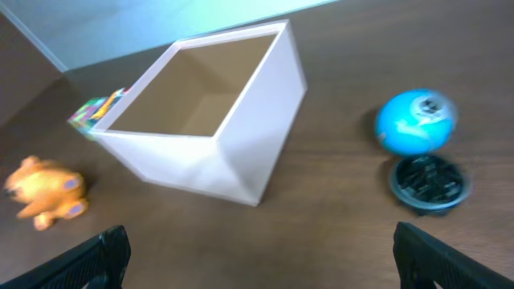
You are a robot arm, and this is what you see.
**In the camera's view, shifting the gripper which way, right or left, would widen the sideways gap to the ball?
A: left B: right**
A

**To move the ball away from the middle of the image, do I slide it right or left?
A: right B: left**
A

